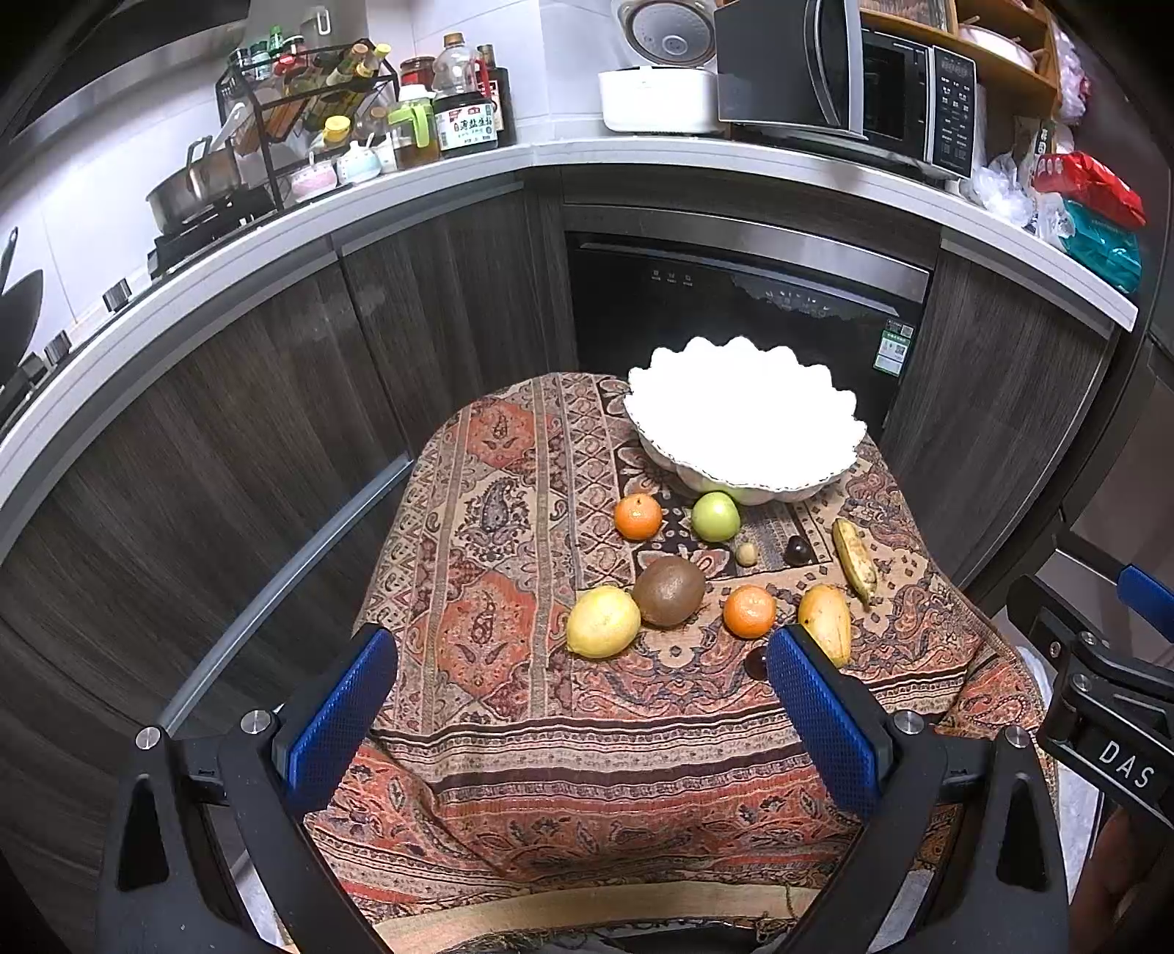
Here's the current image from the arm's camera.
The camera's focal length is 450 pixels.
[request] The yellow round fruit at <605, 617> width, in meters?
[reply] About 0.053 meters.
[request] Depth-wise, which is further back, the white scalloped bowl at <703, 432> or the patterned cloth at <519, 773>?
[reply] The white scalloped bowl.
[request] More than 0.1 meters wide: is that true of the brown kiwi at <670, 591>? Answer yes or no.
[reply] No.
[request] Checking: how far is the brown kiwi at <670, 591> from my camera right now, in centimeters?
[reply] About 35.6 centimeters.
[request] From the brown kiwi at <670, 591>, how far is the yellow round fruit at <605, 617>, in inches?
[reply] About 2.3 inches.
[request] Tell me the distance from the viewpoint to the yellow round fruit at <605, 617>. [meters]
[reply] About 0.337 meters.
